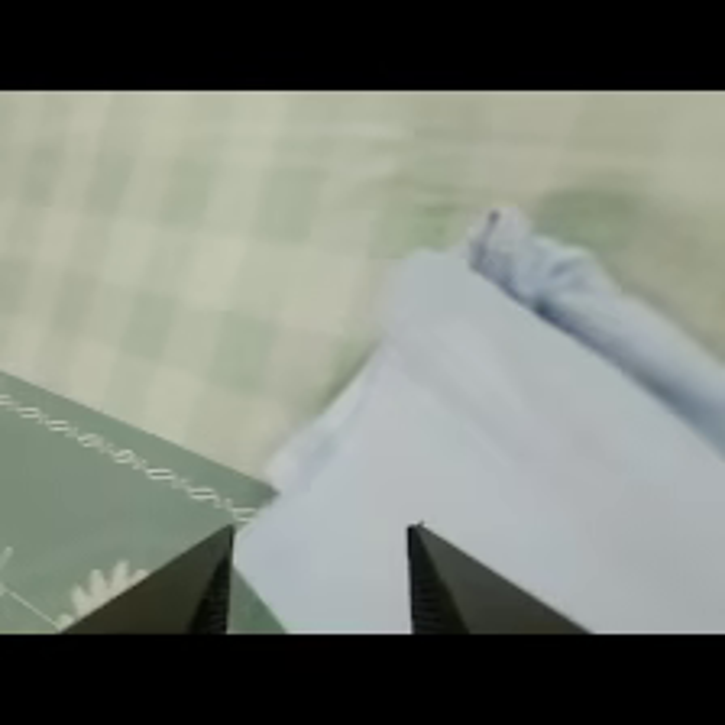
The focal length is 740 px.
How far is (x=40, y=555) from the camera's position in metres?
0.493

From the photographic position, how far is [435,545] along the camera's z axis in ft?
0.586

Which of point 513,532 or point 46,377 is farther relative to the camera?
point 46,377

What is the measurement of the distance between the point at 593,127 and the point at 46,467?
387 millimetres

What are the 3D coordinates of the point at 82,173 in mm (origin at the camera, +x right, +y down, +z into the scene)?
(-160, -159, 513)

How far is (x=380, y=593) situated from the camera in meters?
0.340

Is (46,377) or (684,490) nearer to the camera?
(684,490)

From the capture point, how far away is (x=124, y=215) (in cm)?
48.0

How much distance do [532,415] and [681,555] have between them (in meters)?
0.075

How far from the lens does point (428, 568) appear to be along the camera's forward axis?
17.2 centimetres

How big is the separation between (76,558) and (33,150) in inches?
11.92

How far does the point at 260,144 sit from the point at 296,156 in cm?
3.0

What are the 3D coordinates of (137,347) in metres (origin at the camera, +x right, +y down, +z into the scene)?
(-0.109, -0.034, 0.457)

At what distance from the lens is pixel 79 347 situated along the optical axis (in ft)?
1.614

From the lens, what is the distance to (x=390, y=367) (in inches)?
13.69

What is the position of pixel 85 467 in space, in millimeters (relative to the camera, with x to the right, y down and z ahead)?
(-147, 41, 476)

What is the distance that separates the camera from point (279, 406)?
1.262 ft

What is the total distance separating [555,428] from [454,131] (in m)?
0.144

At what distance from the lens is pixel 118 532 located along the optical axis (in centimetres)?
45.2

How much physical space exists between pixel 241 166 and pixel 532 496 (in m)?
0.247

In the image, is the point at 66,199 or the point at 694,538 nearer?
the point at 694,538
